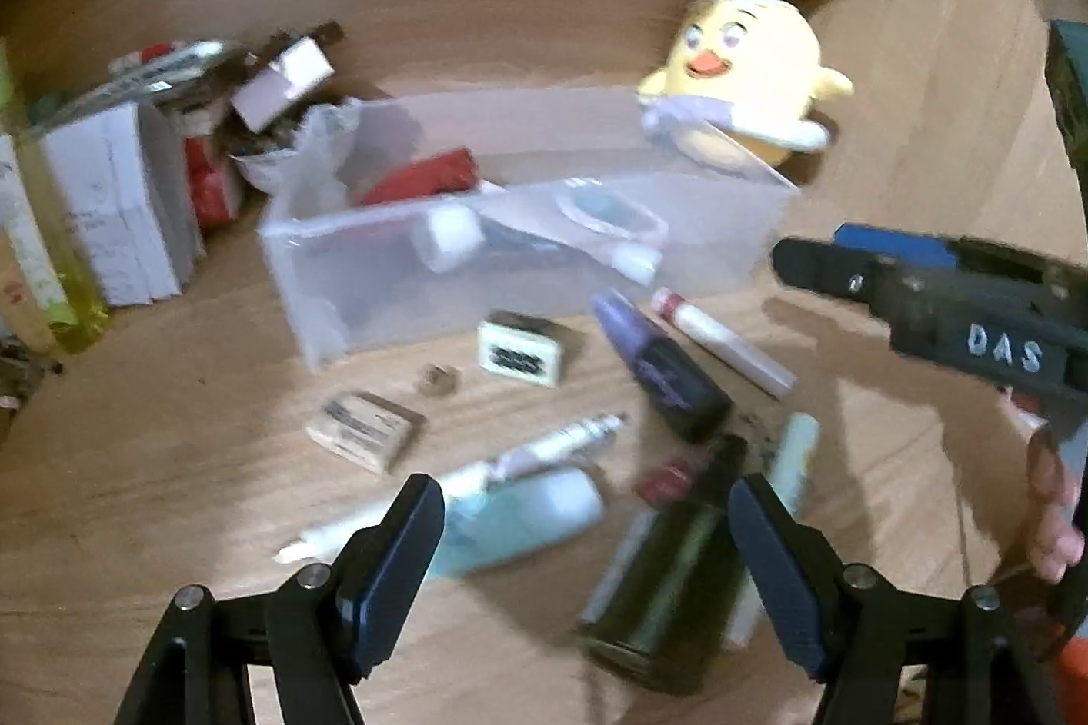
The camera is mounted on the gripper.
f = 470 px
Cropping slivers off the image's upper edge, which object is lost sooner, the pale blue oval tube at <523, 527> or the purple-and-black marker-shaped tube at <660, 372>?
The purple-and-black marker-shaped tube.

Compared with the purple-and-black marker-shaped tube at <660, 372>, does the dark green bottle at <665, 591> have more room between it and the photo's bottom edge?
No.

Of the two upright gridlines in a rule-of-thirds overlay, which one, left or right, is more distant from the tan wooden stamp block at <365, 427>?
Right.

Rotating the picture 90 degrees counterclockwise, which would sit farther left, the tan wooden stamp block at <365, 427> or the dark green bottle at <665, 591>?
The tan wooden stamp block.

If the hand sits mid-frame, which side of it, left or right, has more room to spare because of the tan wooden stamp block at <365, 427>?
Right.

